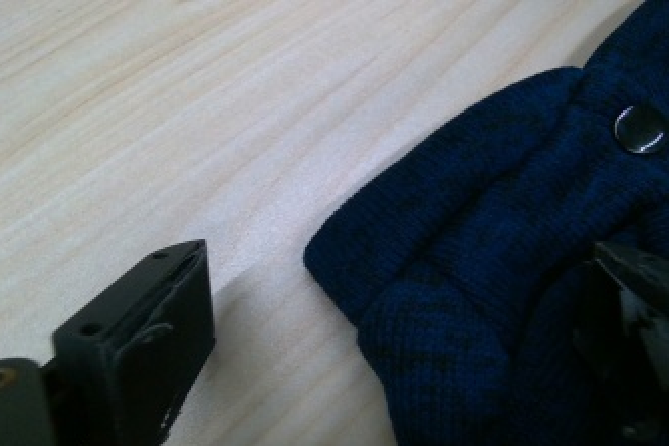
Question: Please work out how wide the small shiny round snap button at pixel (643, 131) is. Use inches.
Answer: approx. 0.5 in

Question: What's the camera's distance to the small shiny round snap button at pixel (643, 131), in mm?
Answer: approx. 101 mm

